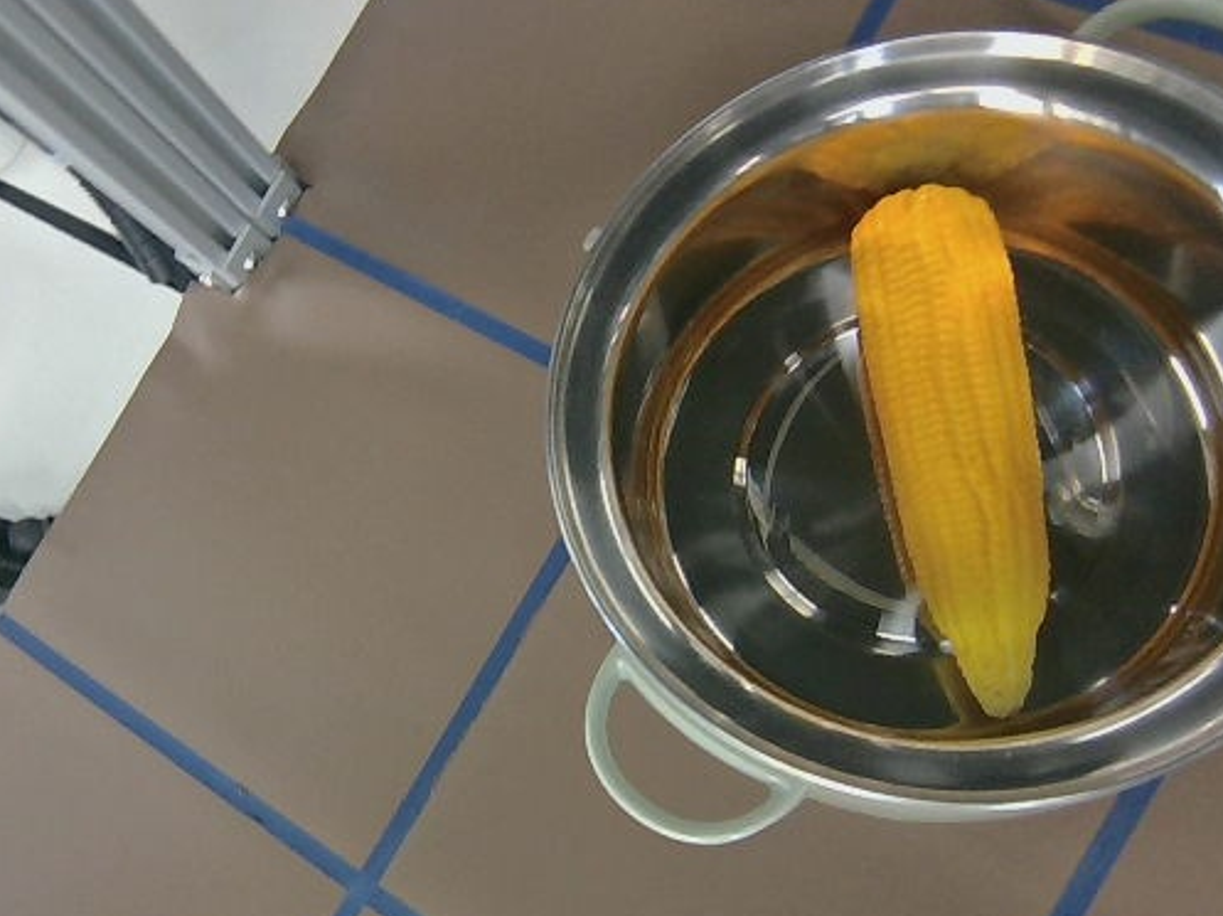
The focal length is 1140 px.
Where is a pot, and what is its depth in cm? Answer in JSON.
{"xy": [709, 449], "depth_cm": 43.3}
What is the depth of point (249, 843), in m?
0.508
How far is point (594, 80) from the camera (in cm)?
53.2
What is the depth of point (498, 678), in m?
0.491
